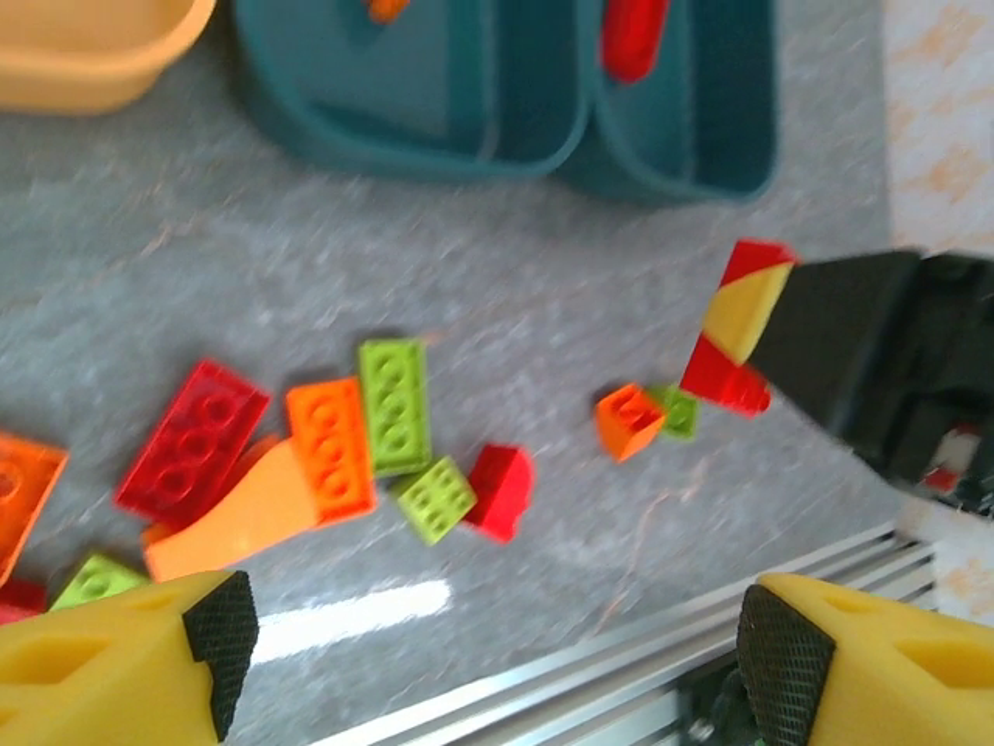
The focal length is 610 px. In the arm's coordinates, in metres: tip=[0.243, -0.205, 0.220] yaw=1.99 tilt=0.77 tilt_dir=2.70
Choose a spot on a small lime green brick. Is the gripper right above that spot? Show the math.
Small lime green brick: at (677, 418)
Spot straight below the gripper: (230, 473)
Gap right in the image ≈ 0.277 m
Gap up in the image ≈ 0.009 m
Image right, in the arm's axes = (cos(yaw), sin(yaw)) = (cos(1.99), sin(1.99)) = (-0.407, 0.913)
Image up, in the arm's axes = (-sin(yaw), cos(yaw)) = (-0.913, -0.407)
Move = gap right · image right + gap up · image up = 0.277 · (-0.407, 0.913) + 0.009 · (-0.913, -0.407) = (-0.121, 0.249) m
Target = tip + move = (0.243, -0.205) + (-0.121, 0.249) = (0.122, 0.044) m
Length of the move = √((-0.121)² + 0.249²) = 0.277 m
Lined up (within 0.02 m)? 0.277 ≥ 0.02, so no
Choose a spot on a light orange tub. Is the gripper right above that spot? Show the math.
Light orange tub: at (109, 38)
Spot straight below the gripper: (230, 473)
Gap right in the image ≈ -0.040 m
Gap up in the image ≈ 0.175 m
Image right, in the arm's axes = (cos(yaw), sin(yaw)) = (cos(1.99), sin(1.99)) = (-0.407, 0.913)
Image up, in the arm's axes = (-sin(yaw), cos(yaw)) = (-0.913, -0.407)
Move = gap right · image right + gap up · image up = -0.040 · (-0.407, 0.913) + 0.175 · (-0.913, -0.407) = (-0.143, -0.108) m
Target = tip + move = (0.243, -0.205) + (-0.143, -0.108) = (0.100, -0.313) m
Length of the move = √((-0.143)² + (-0.108)²) = 0.179 m
Lined up (within 0.02 m)? 0.179 ≥ 0.02, so no
